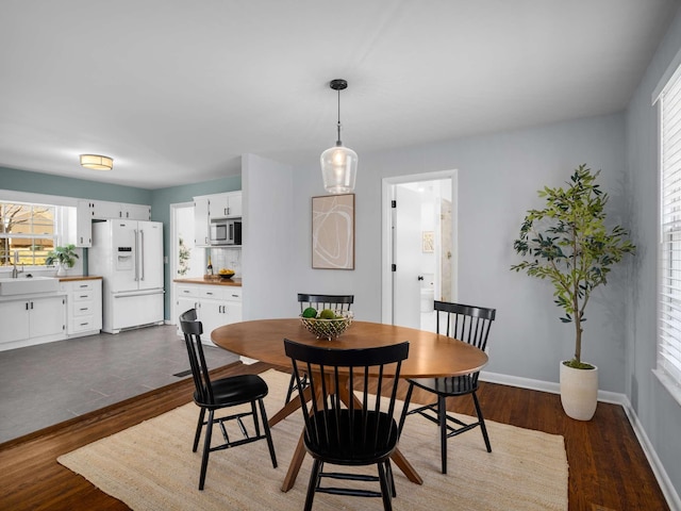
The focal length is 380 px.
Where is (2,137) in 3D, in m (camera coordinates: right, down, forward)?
(-3.44, -1.20, 3.85)

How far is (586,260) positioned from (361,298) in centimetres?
237

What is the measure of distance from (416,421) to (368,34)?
8.59 ft

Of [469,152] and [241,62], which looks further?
[469,152]

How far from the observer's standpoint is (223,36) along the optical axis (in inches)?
81.8

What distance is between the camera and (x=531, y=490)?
2.05 m

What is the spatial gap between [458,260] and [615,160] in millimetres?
1576

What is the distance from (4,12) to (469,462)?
3491 millimetres

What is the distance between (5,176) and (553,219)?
679cm

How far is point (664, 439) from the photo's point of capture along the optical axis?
6.89 ft

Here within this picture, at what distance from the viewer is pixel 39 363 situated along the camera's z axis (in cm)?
433

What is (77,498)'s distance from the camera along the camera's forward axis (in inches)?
78.2

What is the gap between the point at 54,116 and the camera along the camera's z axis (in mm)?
3268

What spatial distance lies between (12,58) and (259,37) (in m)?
1.55

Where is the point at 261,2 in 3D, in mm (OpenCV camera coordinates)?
(-377, -1201, 1796)

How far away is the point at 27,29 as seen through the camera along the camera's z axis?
2002 millimetres

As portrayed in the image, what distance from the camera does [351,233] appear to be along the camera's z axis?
15.1 ft

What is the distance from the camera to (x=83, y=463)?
7.52 feet

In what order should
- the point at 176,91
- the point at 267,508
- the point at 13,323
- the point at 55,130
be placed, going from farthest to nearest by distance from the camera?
the point at 13,323
the point at 55,130
the point at 176,91
the point at 267,508

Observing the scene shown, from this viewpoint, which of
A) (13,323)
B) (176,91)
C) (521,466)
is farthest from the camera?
(13,323)

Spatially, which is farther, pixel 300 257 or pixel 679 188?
pixel 300 257

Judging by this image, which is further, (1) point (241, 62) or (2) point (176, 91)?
(2) point (176, 91)

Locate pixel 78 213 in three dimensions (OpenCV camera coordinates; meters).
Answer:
(-4.10, -0.66, 5.91)
